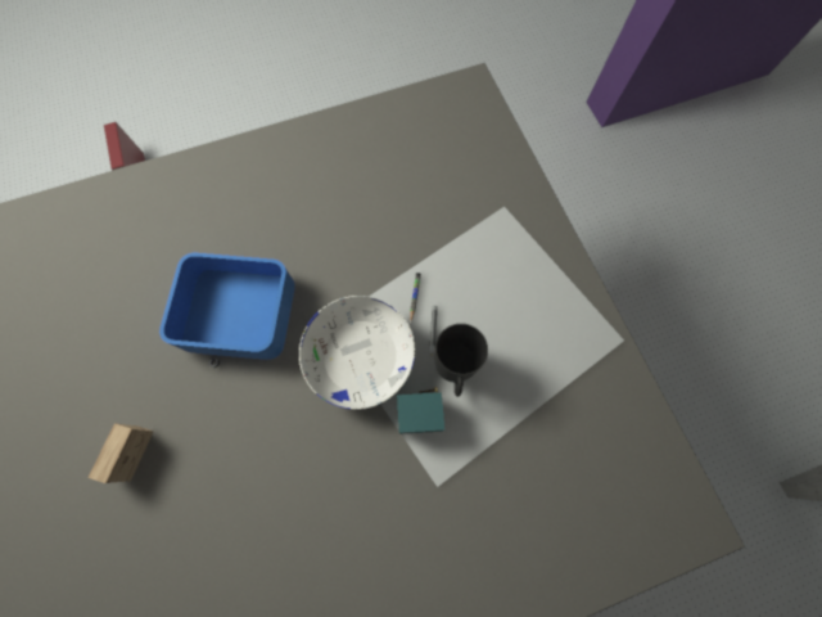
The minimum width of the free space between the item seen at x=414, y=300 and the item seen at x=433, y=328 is 32 mm.
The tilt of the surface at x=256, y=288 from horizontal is 0°.
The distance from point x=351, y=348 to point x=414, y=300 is 157 mm.
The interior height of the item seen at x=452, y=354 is 117 mm.
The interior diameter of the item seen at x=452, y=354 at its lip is 86 mm.
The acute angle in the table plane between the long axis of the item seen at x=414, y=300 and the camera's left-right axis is 82°.
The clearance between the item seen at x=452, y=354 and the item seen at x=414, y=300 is 76 mm.
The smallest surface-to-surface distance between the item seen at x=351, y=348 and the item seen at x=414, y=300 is 31 mm.
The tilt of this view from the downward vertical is 18°.
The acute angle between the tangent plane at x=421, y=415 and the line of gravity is 90°.
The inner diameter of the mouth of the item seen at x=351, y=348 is 207 mm.
